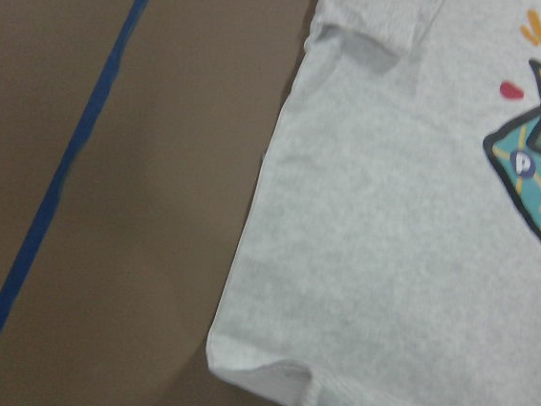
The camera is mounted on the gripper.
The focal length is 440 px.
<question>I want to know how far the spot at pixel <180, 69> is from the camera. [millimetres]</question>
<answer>311</answer>
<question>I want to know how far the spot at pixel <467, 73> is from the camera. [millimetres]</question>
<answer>360</answer>
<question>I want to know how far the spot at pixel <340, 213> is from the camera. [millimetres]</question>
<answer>320</answer>
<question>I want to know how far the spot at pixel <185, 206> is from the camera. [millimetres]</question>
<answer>303</answer>
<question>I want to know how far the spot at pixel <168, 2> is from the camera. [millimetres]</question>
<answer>314</answer>
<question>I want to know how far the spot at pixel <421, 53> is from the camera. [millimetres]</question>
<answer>352</answer>
